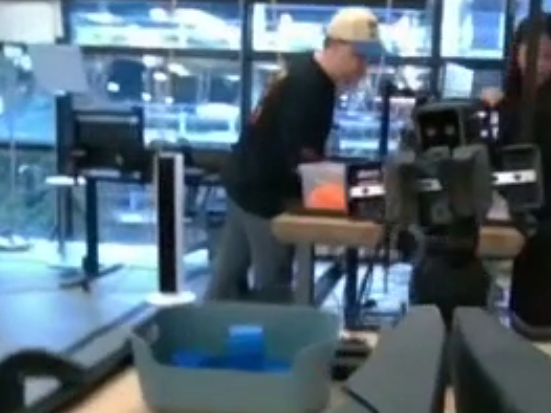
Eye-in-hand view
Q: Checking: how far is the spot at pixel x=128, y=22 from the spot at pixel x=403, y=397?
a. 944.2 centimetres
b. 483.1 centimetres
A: b
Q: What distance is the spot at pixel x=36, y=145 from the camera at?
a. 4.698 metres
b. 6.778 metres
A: a
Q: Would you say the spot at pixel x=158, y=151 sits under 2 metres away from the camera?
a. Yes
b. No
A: b
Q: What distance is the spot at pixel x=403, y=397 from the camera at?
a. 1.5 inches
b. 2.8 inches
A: b
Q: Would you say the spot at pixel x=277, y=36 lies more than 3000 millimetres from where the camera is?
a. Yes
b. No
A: a
